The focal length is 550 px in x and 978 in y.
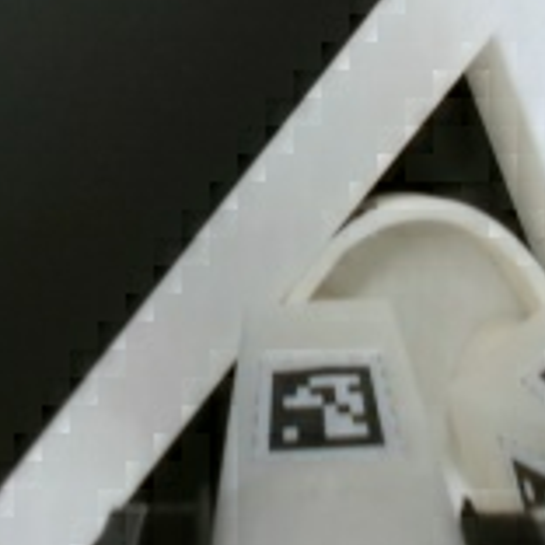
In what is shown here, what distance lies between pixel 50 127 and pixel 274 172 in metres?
0.075

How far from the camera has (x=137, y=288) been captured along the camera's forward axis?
0.572 feet

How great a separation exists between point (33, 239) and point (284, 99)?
0.081 metres

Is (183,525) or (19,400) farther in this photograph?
(19,400)

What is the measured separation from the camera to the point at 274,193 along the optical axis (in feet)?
0.463

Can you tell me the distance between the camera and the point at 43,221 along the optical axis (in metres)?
0.173

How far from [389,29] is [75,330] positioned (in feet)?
0.354

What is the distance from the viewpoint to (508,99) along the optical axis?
14.5cm

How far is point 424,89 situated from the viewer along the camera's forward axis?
0.140m

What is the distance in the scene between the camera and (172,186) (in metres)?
0.172

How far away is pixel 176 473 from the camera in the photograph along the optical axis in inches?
6.97

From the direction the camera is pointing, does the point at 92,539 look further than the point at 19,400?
No

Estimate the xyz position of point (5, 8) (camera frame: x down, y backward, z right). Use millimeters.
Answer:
(-44, -169, -80)

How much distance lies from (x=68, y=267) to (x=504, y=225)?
136 millimetres

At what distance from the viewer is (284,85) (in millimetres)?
169

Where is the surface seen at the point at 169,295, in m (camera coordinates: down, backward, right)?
(0.003, -0.143, -0.026)

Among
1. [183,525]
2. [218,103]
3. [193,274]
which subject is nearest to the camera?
[183,525]

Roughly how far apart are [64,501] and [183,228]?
0.181ft

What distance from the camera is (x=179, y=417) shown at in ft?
0.476

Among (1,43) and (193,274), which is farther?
(1,43)

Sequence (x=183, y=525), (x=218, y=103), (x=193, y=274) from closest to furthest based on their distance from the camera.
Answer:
(x=183, y=525), (x=193, y=274), (x=218, y=103)

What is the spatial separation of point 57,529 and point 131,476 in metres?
0.020

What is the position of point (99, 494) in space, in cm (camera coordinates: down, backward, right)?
(3.2, -14.6, -4.5)
